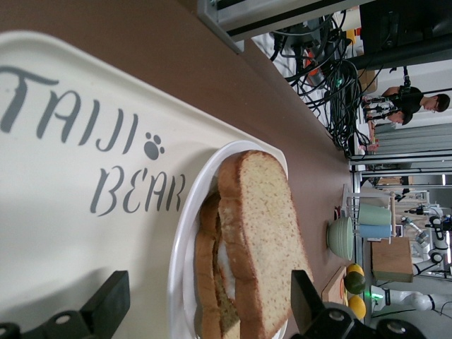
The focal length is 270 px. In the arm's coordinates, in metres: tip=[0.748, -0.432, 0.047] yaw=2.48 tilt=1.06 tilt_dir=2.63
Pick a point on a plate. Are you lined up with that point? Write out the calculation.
Plate: at (182, 303)
Spot straight below the gripper: (152, 265)
Gap right in the image ≈ 0.000 m
Gap up in the image ≈ -0.021 m
Image right, in the arm's axes = (cos(yaw), sin(yaw)) = (cos(2.48), sin(2.48)) = (-0.789, 0.614)
Image up, in the arm's axes = (-sin(yaw), cos(yaw)) = (-0.614, -0.789)
Move = gap right × image right + gap up × image up = 0.000 × (-0.789, 0.614) + (-0.021) × (-0.614, -0.789) = (0.013, 0.017) m
New position = tip + move = (0.748, -0.432) + (0.013, 0.017) = (0.761, -0.415) m
Length of the move = √(0.013² + 0.017²) = 0.021 m
Lined up (within 0.02 m)? 0.021 ≥ 0.02, so no
